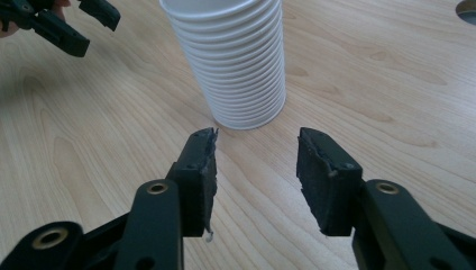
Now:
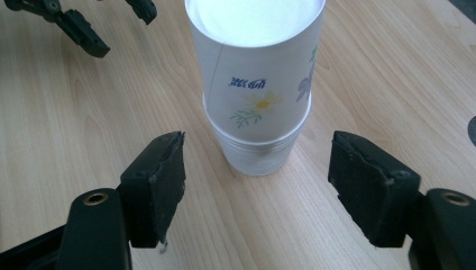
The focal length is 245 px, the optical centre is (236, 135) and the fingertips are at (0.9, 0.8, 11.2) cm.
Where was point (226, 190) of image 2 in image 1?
[227, 153]
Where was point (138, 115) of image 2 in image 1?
[112, 117]
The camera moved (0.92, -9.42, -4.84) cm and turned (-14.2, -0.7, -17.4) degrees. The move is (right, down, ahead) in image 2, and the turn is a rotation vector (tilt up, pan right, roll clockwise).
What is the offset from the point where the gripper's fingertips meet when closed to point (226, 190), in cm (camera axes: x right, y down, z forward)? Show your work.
Same point in image 1: (227, 153)
Lens distortion: small
With the camera's turn undone = (227, 153) rotated by (14.2, 0.7, 17.4) degrees = (234, 90)
Disparity in y = 90 - 190 = -100 px
Pixels from centre = 90 - 135 = -45 px
Depth = (focal length · move down - pixels from centre · move ahead) / disparity = (245 · (-9.42) - (-45) · (-4.84)) / (-100) = (-2307.9 - 217.8) / (-100) = -2525.7 / (-100) = 25.3 cm
Right of the camera = (x - centre x) · depth / focal length = (226 - 236) · 25.3 / 245 = -1.0 cm
Down from the camera = (y - centre y) · depth / focal length = (190 - 135) · 25.3 / 245 = 5.7 cm
From the fingertips = (right, down, depth) - fingertips = (-1.0, 5.7, 25.3) - (0.9, 0.8, 11.2) = (-1.9, 4.9, 14.1) cm
Would closing now pinch that exact spot? no
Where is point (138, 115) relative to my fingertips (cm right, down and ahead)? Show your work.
Same point in image 1: (112, 117)
Lens distortion: small
With the camera's turn undone = (112, 117) rotated by (14.2, 0.7, 17.4) degrees = (128, 15)
Disparity in y = 15 - 115 = -100 px
Pixels from centre = 15 - 135 = -120 px
Depth = (focal length · move down - pixels from centre · move ahead) / disparity = (245 · (-9.42) - (-120) · (-4.84)) / (-100) = (-2307.9 - 580.8) / (-100) = -2888.7 / (-100) = 28.9 cm
Right of the camera = (x - centre x) · depth / focal length = (138 - 236) · 28.9 / 245 = -11.6 cm
Down from the camera = (y - centre y) · depth / focal length = (115 - 135) · 28.9 / 245 = -2.4 cm
From the fingertips = (right, down, depth) - fingertips = (-11.6, -2.4, 28.9) - (0.9, 0.8, 11.2) = (-12.5, -3.2, 17.7) cm
Would closing now pinch that exact spot? no
